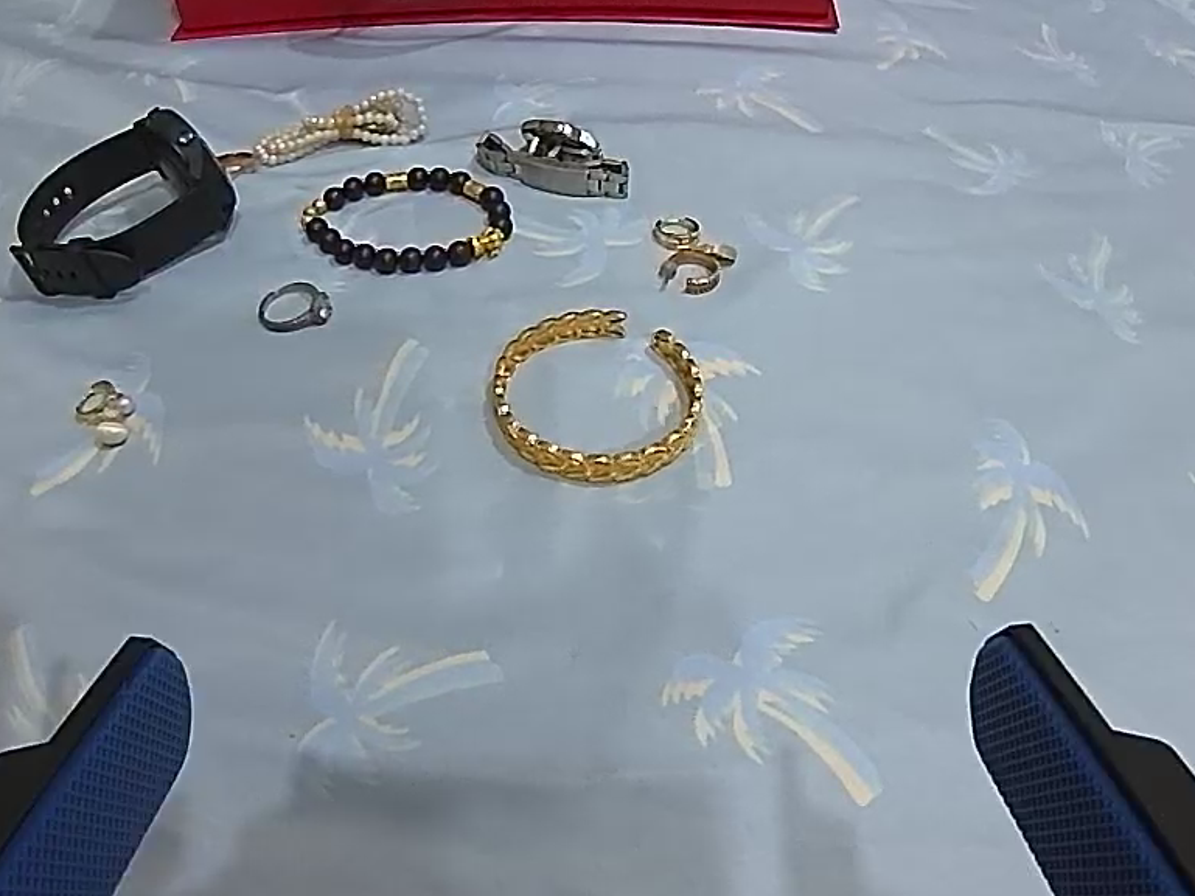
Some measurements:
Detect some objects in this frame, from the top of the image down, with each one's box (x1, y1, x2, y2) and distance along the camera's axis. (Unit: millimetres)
1. pearl bracelet: [219, 87, 427, 174]; 357 mm
2. black smart band: [12, 109, 235, 300]; 304 mm
3. silver metal watch: [474, 118, 629, 199]; 339 mm
4. gold bracelet: [489, 309, 704, 486]; 252 mm

